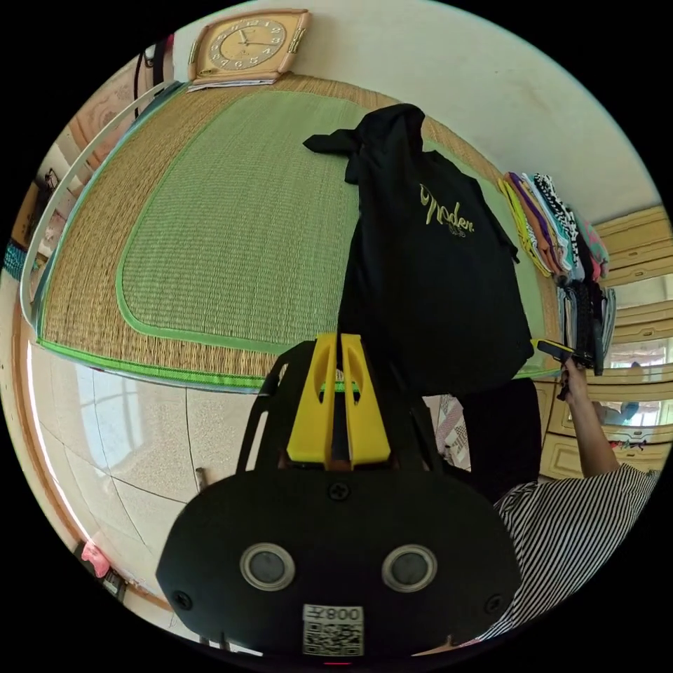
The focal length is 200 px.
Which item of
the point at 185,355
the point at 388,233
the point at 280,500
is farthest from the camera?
the point at 388,233

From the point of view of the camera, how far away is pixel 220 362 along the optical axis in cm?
22.5

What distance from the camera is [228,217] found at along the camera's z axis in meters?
0.23

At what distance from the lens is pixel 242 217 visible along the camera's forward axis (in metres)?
0.24

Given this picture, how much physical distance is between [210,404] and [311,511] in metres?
0.87

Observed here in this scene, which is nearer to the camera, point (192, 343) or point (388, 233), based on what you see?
point (192, 343)

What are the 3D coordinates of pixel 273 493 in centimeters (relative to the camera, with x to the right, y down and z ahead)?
(-1.9, 4.3, 4.5)

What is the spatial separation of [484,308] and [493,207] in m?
0.48

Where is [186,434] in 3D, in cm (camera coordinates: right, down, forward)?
(-67.3, 40.3, 65.6)

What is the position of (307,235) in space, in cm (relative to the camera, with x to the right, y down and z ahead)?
(-4.8, -16.1, 27.0)

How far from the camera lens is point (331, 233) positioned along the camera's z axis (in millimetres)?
281

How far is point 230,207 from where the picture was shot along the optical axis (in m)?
0.23

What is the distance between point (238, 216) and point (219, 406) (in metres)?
0.74

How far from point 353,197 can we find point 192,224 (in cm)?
27.2

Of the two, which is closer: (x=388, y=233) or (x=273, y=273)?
(x=273, y=273)

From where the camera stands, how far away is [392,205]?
12.35 inches

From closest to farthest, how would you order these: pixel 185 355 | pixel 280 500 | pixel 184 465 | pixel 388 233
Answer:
pixel 280 500
pixel 185 355
pixel 388 233
pixel 184 465

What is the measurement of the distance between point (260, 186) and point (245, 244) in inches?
4.61

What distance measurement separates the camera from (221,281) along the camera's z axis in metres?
0.23

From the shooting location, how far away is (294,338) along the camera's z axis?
254 mm

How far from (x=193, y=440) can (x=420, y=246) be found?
41.38 inches

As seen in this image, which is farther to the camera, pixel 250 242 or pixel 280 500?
pixel 250 242

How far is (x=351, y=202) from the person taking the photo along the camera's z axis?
0.30 m
